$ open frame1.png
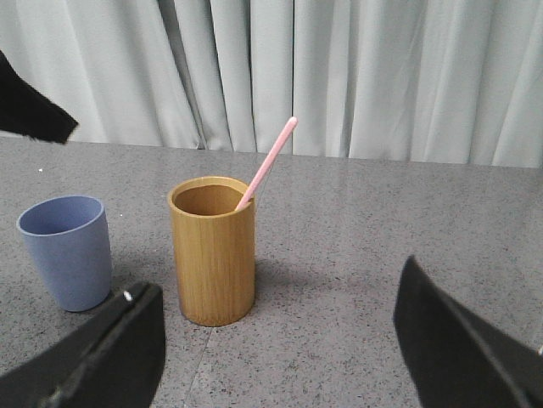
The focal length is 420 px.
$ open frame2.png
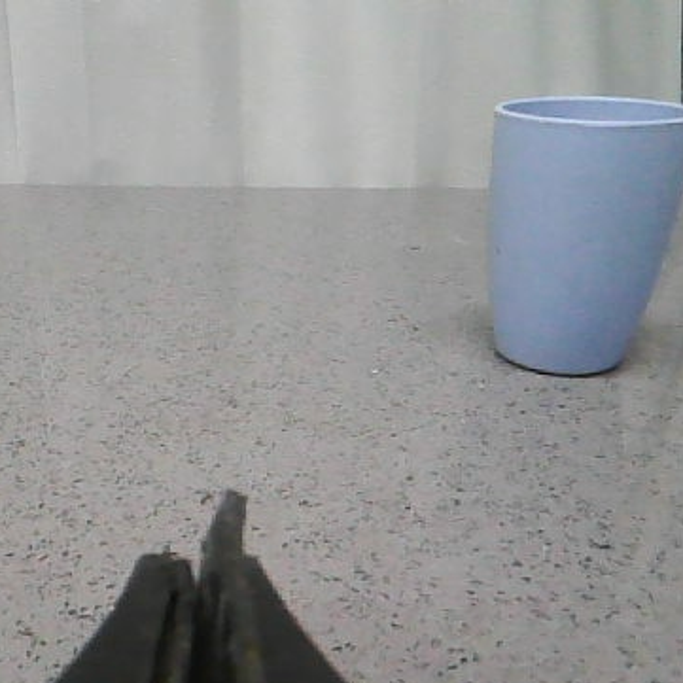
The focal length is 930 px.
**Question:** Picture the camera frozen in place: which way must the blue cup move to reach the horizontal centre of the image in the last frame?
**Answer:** Left

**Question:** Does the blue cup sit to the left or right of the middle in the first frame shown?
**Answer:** Left

